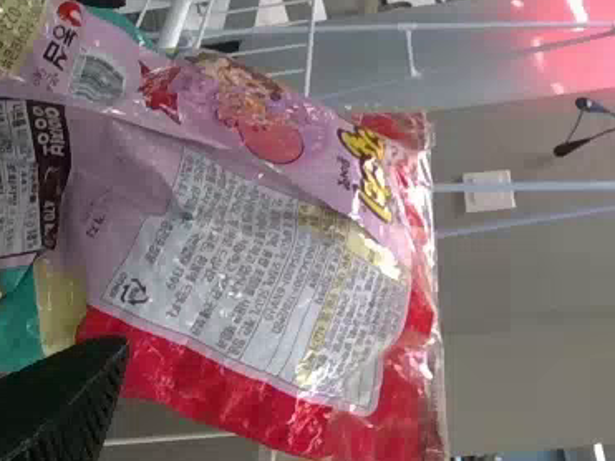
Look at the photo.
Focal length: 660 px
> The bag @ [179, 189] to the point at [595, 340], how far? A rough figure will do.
1.4 m
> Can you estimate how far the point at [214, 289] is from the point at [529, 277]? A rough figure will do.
1.3 m
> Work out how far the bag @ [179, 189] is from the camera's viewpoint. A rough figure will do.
0.2 m
